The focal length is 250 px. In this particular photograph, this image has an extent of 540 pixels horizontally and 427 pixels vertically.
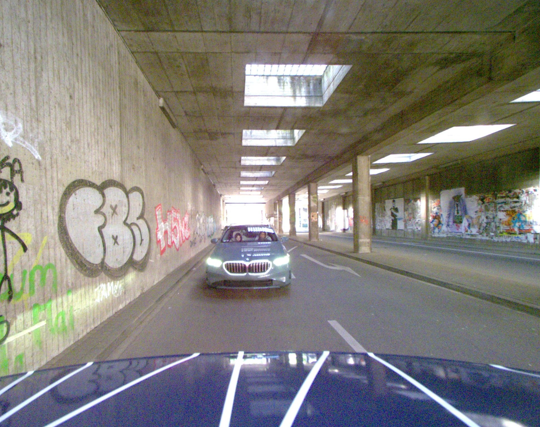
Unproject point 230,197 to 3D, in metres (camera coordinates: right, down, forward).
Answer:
(-5.56, -2.11, 33.42)

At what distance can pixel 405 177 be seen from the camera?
21.4 metres

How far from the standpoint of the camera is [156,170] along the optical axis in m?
6.25

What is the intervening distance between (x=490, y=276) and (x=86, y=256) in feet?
32.2

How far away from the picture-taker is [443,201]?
17986 mm

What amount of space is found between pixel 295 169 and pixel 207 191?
240 inches

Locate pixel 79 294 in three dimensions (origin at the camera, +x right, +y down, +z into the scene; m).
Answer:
(-2.51, 1.06, 2.98)

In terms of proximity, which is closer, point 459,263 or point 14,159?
point 14,159

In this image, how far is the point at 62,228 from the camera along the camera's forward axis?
2.75m

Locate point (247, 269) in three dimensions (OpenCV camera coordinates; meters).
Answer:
(-0.49, 1.13, 4.93)

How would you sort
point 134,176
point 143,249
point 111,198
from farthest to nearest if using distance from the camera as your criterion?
point 143,249
point 134,176
point 111,198

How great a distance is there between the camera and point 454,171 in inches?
674

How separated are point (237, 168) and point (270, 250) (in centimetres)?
997

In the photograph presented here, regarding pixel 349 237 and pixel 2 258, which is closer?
pixel 2 258

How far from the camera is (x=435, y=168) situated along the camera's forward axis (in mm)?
18351

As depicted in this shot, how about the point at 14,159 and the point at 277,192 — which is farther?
the point at 277,192

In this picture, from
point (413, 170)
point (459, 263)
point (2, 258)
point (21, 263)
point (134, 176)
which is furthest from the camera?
point (413, 170)

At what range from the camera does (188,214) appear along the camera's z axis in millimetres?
10363

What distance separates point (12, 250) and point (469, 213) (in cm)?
1971

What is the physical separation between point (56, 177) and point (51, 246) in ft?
2.67

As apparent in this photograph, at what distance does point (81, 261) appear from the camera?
121 inches

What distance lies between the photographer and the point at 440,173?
58.7 ft

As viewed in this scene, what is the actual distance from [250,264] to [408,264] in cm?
643
